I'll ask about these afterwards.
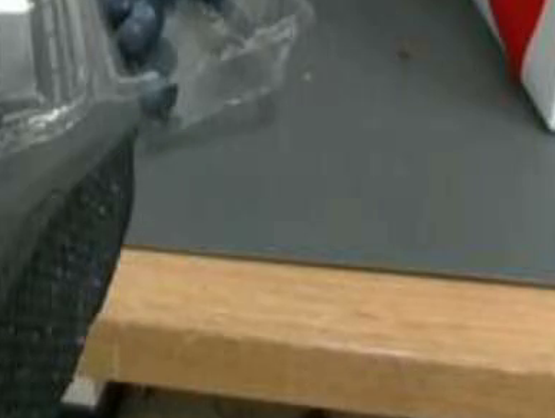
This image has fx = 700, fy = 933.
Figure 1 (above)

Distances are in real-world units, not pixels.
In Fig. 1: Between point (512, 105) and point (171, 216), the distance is 19.8 centimeters.
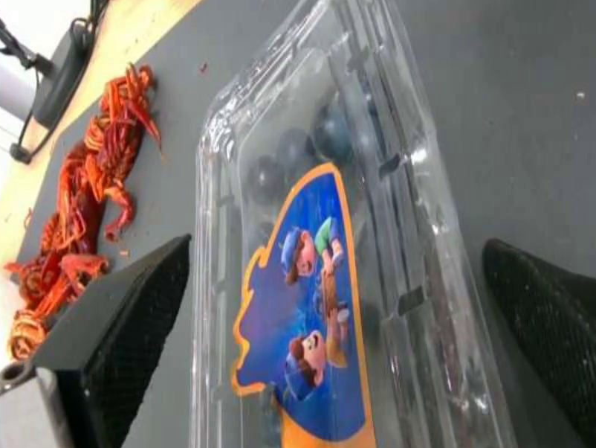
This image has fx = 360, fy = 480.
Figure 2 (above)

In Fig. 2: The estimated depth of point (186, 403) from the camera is 19.3 centimeters.
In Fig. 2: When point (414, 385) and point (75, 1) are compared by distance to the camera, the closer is point (414, 385).
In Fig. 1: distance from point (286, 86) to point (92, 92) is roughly 11.4 centimeters
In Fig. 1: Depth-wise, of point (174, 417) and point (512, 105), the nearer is point (512, 105).
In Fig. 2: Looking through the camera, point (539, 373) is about 9.4 centimeters away.
